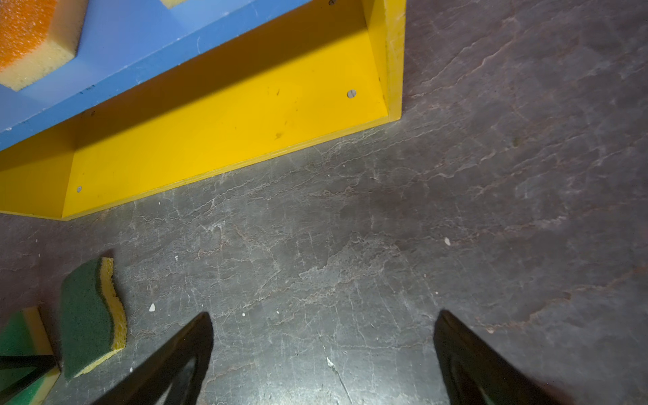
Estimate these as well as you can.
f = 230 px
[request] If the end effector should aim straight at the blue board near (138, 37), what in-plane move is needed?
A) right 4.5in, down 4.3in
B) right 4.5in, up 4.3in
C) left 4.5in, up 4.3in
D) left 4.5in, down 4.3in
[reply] C
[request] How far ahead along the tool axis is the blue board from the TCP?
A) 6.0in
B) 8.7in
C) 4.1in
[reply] C
